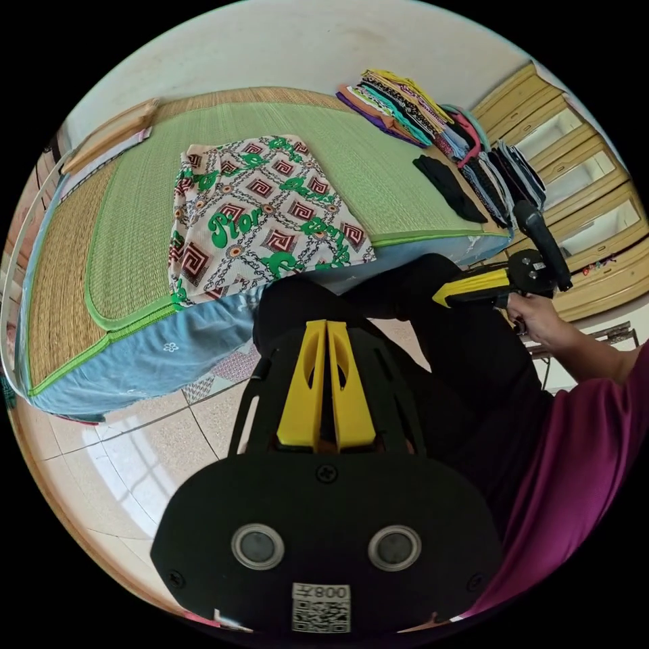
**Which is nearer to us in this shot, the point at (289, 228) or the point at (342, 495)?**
The point at (342, 495)

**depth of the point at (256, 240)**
30.7 cm

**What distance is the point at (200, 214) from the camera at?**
26.5 cm

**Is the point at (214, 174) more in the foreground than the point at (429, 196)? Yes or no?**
Yes

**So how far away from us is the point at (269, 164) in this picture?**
35.2 cm

